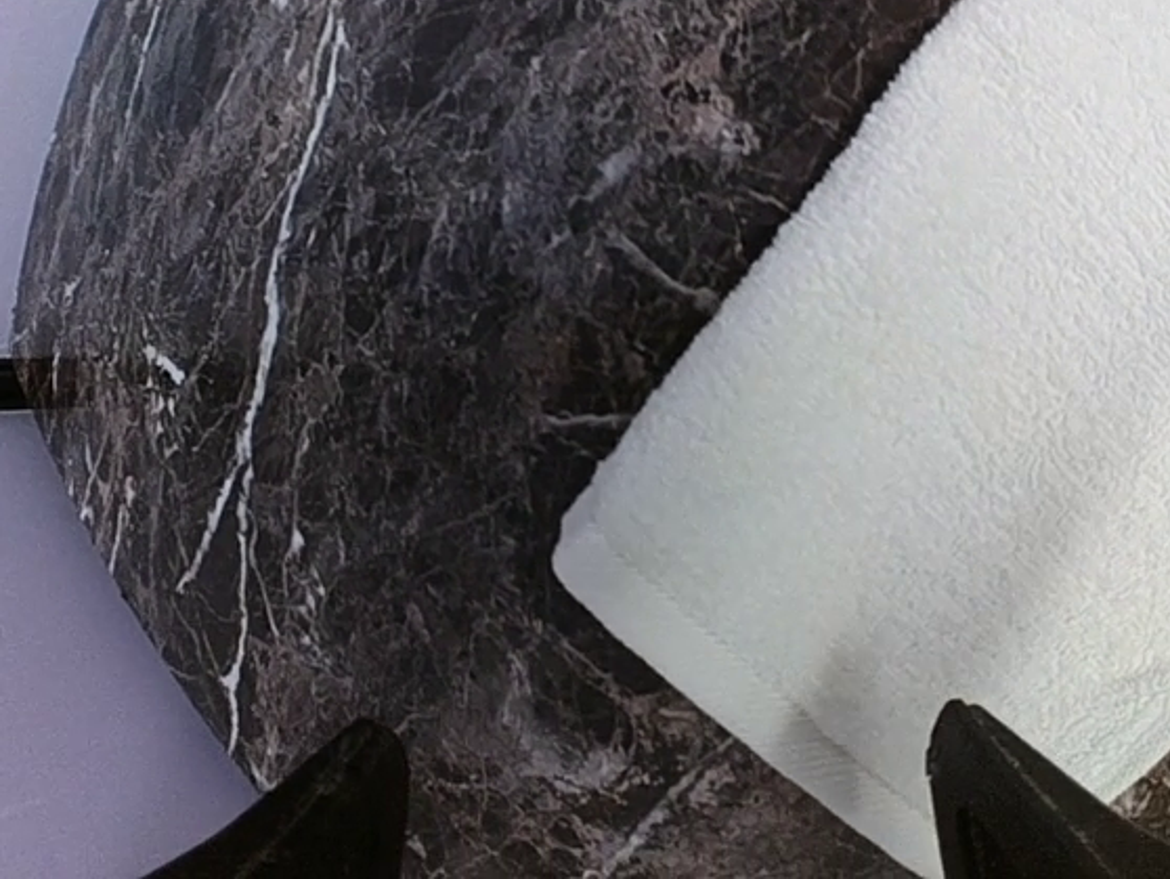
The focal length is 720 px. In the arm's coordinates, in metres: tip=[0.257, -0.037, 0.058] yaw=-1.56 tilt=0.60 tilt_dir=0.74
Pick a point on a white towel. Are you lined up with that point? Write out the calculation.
White towel: at (994, 447)
Spot straight below the gripper: (772, 645)
Error right in the image ≈ 0.043 m
Error up in the image ≈ 0.041 m
Image right, in the arm's axes = (cos(yaw), sin(yaw)) = (cos(-1.56), sin(-1.56)) = (0.011, -1.000)
Image up, in the arm's axes = (-sin(yaw), cos(yaw)) = (1.000, 0.011)
Move = error right × image right + error up × image up = 0.043 × (0.011, -1.000) + 0.041 × (1.000, 0.011) = (0.041, -0.043) m
New position = tip + move = (0.257, -0.037) + (0.041, -0.043) = (0.298, -0.080) m
Distance to move = √(0.041² + (-0.043)²) = 0.059 m
Lined up (within 0.02 m)? 0.059 ≥ 0.02, so no
